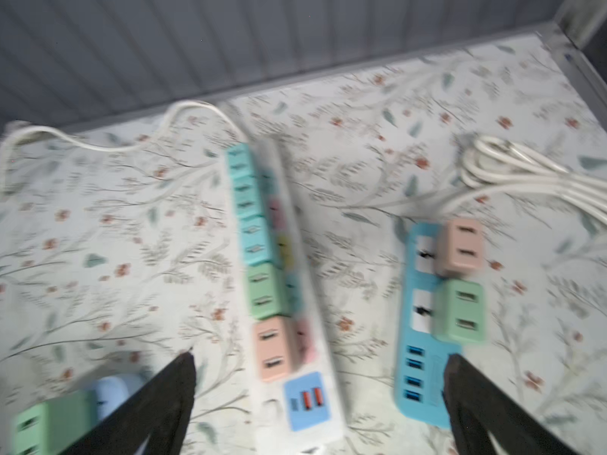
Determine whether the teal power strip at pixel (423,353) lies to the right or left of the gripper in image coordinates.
Right.
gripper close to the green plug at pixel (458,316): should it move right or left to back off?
Left.
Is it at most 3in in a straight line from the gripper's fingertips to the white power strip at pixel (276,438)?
No.
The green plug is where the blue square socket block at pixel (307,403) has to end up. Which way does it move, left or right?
Right.
